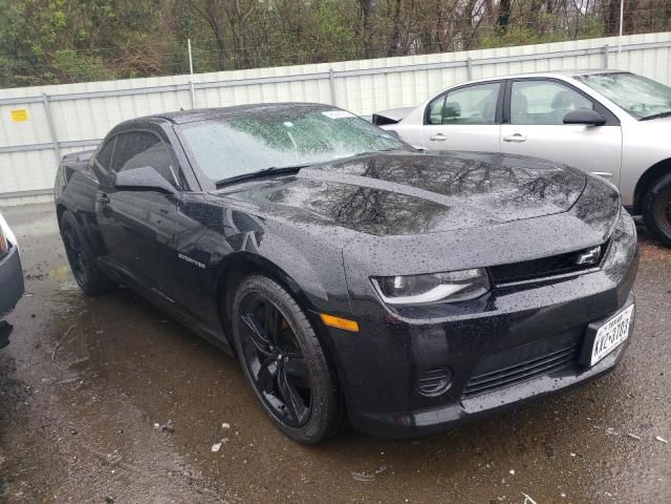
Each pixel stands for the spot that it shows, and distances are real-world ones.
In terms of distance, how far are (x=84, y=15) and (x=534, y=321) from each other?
66.2ft

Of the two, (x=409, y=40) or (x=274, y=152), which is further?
(x=409, y=40)

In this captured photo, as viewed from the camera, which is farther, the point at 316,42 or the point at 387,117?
the point at 316,42

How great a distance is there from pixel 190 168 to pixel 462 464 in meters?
2.07

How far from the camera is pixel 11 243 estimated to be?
3477mm

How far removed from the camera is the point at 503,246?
7.13 feet

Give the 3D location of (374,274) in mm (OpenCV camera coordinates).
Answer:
(141, 81, 2102)

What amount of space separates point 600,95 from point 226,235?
393cm

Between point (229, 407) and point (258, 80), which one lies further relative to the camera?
point (258, 80)

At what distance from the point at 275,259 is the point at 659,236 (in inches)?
148

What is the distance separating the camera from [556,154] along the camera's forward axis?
17.1ft

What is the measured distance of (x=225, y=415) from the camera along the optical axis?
9.78 ft

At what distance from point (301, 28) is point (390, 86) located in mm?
6683

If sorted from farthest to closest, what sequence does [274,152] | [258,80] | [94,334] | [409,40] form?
[409,40] > [258,80] > [94,334] > [274,152]

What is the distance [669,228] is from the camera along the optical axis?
4.76m

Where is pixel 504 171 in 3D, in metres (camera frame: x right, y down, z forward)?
(0.86, -0.41, 2.96)

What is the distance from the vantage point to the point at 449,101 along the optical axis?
628 cm

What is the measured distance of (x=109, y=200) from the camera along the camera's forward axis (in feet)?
13.1

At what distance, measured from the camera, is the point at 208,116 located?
3.77 metres

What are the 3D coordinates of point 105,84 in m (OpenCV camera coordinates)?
(-4.10, -2.98, 10.41)

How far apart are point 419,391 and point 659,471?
3.38 ft

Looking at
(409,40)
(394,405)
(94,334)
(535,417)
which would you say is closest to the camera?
(394,405)

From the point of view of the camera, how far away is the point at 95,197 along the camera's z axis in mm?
4227
